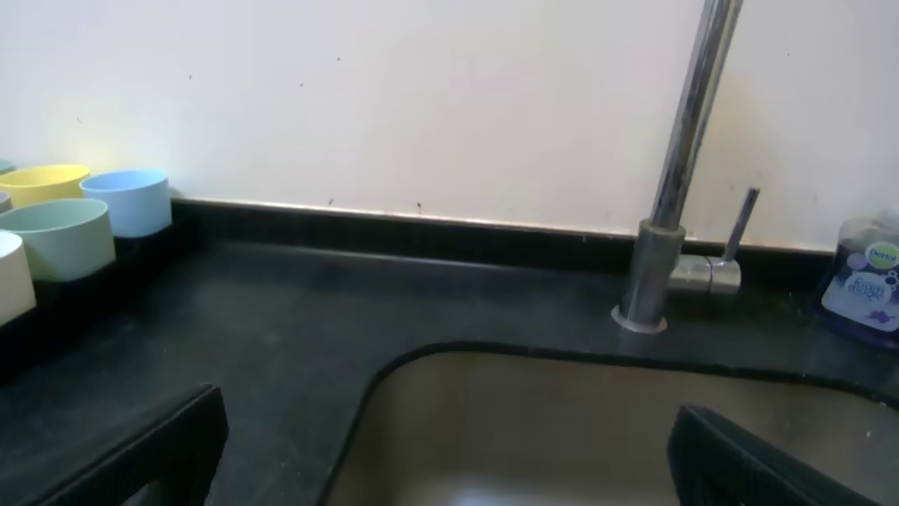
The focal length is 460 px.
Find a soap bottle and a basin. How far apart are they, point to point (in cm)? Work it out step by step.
Soap bottle: pixel (857, 297), depth ≈ 41.0 cm
Basin: pixel (495, 429), depth ≈ 33.9 cm
Offset in the image plane ≈ 34.6 cm
Depth offset = 41.0 - 33.9 = 7.1 cm
Total distance = sqrt(offset in the image plane^2 + depth offset^2) = sqrt(34.6^2 + 7.1^2) = 35.3 cm
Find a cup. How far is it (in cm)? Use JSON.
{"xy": [63, 231], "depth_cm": 35.5}
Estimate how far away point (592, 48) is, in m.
0.416
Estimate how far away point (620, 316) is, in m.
0.412
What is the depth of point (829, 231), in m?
0.463
